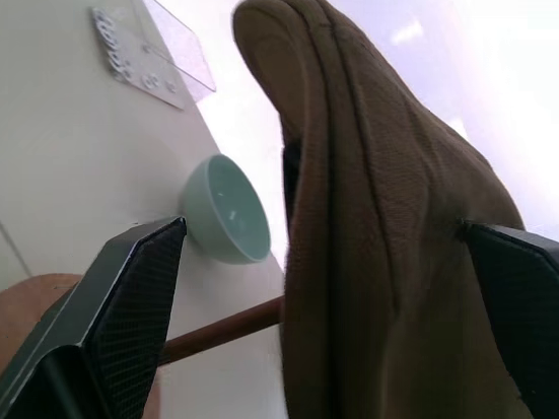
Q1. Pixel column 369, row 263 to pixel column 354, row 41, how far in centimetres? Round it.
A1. 5 cm

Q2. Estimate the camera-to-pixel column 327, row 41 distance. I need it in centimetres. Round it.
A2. 9 cm

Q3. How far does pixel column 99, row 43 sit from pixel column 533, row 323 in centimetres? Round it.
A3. 53 cm

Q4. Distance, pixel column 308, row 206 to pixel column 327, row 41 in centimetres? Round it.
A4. 4 cm

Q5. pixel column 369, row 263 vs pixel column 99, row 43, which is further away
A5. Pixel column 99, row 43

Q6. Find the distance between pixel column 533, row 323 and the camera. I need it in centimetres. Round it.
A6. 8 cm

